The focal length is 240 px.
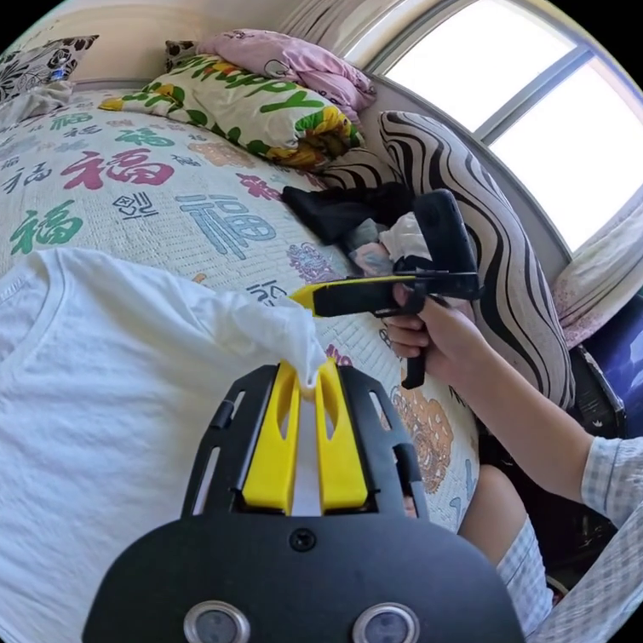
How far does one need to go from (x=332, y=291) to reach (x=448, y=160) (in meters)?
0.647

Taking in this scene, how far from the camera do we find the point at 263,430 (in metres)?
0.076

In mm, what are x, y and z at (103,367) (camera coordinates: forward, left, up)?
(148, 185, -33)

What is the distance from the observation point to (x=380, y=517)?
0.148 feet

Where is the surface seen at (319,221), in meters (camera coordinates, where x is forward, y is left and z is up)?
(0.493, 0.002, 0.216)

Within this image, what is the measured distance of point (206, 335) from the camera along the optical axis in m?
0.217

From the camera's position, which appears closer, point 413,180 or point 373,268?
point 373,268

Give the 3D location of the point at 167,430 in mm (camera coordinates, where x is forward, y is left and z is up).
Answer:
(154, 125, -85)

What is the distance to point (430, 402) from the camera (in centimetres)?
40.4

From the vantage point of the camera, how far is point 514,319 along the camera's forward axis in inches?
16.49

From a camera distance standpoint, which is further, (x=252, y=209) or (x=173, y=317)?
(x=252, y=209)

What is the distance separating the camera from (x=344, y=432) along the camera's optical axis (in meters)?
0.077

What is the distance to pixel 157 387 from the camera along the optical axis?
0.169 m

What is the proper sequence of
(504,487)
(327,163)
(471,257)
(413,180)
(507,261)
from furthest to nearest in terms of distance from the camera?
(327,163) > (413,180) > (507,261) > (504,487) > (471,257)

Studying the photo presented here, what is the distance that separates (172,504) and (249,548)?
0.507 ft

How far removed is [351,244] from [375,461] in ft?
1.700

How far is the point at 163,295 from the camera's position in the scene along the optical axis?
211 millimetres

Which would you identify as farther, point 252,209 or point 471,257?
point 252,209

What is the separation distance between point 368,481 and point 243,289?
0.910ft

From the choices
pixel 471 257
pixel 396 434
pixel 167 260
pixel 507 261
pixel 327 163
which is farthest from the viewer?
pixel 327 163

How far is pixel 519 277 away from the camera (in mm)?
433

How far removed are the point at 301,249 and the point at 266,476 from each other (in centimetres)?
42.0

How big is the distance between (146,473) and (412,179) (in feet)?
2.675
